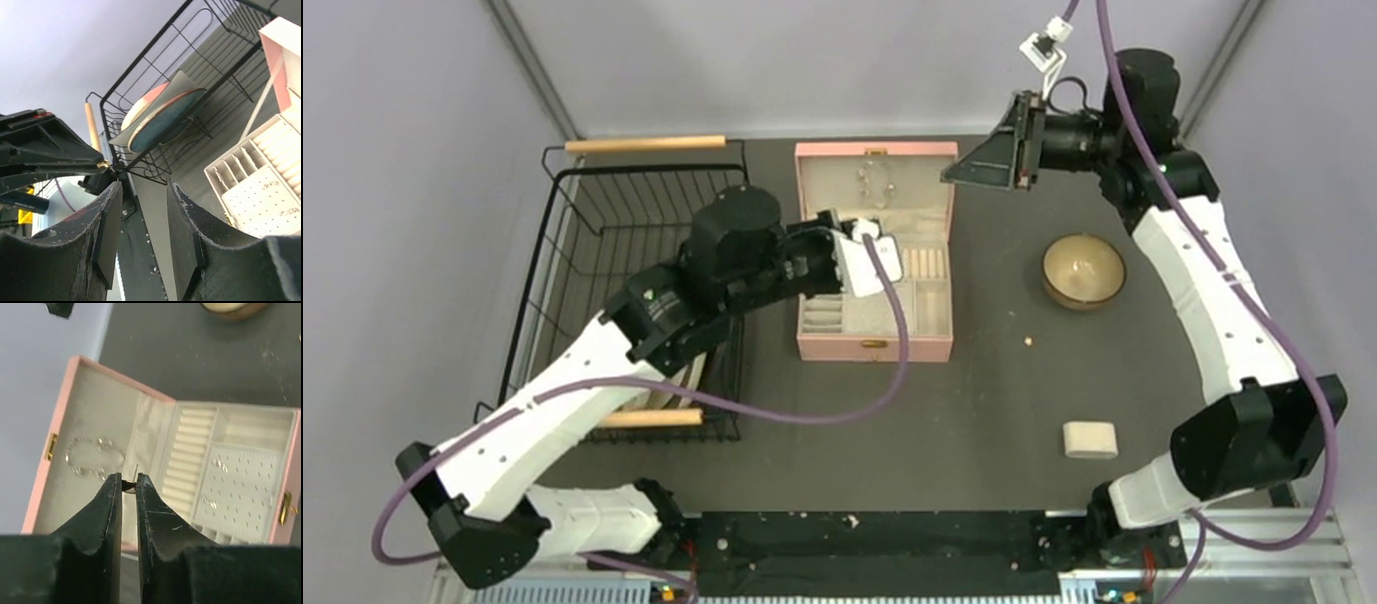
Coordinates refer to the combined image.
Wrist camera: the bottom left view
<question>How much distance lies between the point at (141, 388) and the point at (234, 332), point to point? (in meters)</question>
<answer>0.211 meters</answer>
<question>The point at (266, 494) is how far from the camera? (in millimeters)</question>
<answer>371 millimeters</answer>
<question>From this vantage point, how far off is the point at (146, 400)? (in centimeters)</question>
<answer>45.7 centimeters</answer>
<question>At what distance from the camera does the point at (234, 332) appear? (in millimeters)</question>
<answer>530 millimeters</answer>
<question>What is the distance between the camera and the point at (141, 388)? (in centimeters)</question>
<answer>43.9 centimeters</answer>
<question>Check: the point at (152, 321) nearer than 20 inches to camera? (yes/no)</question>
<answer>no</answer>
